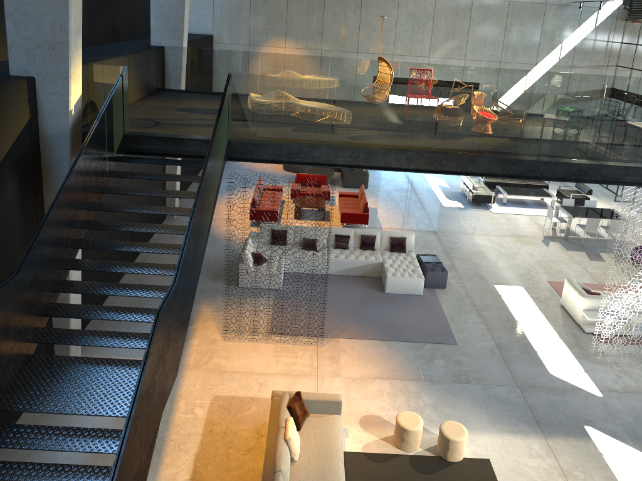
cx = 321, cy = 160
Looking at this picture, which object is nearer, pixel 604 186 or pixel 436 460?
pixel 436 460

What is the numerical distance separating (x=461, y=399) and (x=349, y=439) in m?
2.17

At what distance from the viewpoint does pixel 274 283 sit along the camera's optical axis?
12163mm

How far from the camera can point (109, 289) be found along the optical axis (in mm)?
7083

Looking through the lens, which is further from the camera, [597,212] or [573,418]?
[597,212]

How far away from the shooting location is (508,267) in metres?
14.1

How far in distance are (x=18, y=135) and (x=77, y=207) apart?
1.28 metres

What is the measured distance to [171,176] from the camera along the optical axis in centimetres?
870

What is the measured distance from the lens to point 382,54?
2140cm

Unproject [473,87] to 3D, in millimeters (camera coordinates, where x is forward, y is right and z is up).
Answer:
(25672, 7124, 3403)

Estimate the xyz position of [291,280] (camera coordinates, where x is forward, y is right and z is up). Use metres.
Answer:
(12.64, -0.68, -2.78)

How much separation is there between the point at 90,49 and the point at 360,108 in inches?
291

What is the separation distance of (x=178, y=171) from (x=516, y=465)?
36.2 feet

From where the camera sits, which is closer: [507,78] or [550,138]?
[550,138]

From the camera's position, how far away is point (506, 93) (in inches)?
838

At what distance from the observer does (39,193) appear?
26.9 feet

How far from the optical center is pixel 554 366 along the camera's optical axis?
399 inches

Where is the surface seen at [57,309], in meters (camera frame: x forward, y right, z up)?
(6.84, -3.27, -1.86)

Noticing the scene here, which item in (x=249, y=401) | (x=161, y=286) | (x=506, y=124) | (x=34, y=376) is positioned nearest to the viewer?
(x=34, y=376)

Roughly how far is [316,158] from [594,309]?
6.88 m

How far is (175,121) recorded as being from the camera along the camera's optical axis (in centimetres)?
1053

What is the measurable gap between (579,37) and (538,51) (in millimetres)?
1607

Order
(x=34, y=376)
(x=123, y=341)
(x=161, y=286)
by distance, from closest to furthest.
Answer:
(x=34, y=376)
(x=123, y=341)
(x=161, y=286)
